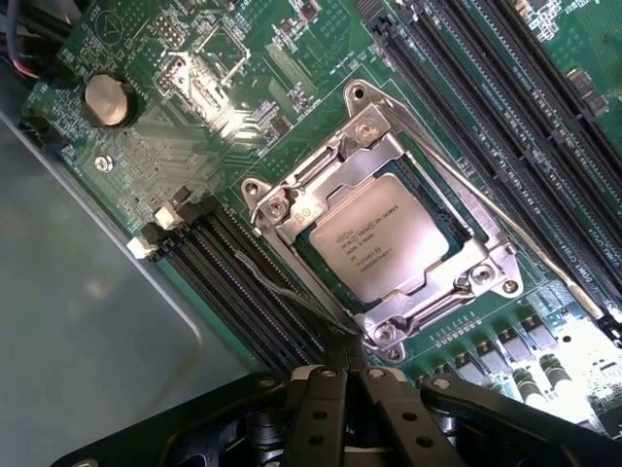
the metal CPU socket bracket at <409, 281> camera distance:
0.149 m
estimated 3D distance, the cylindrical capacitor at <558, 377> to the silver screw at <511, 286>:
0.041 m
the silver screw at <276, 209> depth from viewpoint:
0.153 m
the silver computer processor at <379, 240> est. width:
0.042 m
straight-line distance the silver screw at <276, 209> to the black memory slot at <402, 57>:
0.071 m
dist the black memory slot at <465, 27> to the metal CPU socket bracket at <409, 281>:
0.090 m
